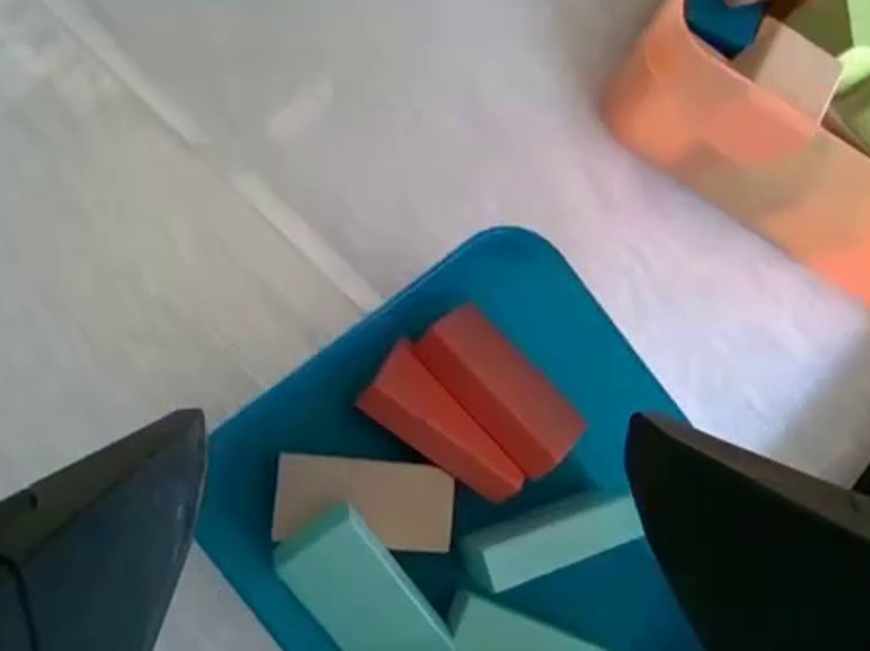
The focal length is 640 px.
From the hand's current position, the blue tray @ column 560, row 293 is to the right.
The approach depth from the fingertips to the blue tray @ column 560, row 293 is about 8.7 centimeters.
